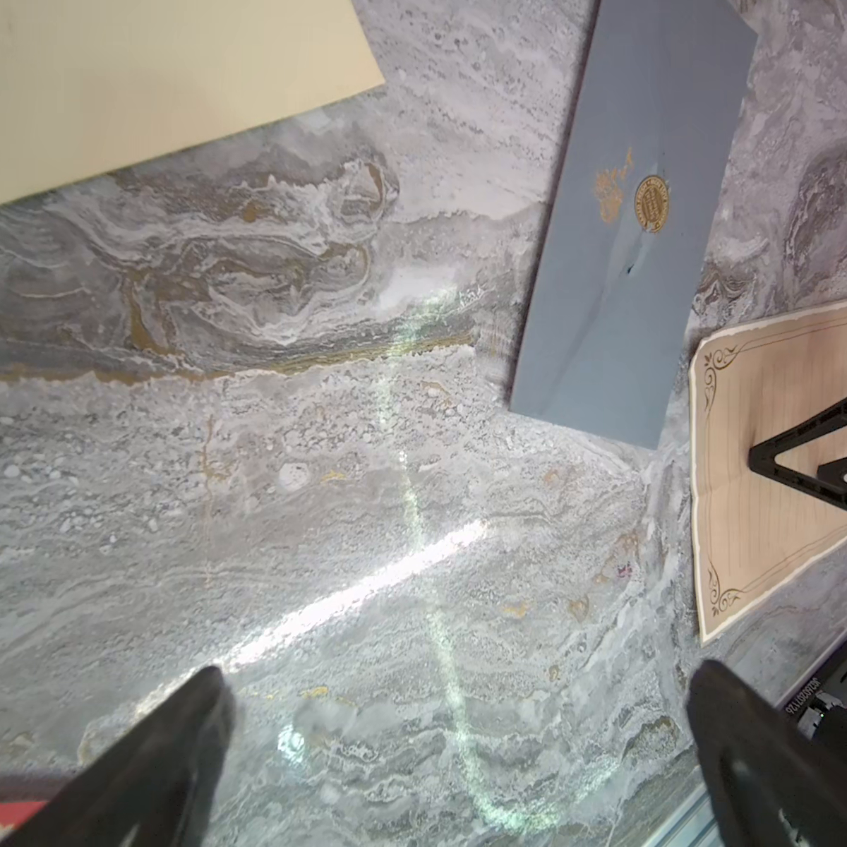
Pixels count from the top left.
How far left or right of the fingertips is the paper at (775, 368) in cm? Tell me briefly.
Looks like 20.9 centimetres right.
Give the distance from the end effector fingertips to the round gold emblem. (Unit: cm) Tell me briefly.
Distance is 23.2 centimetres.
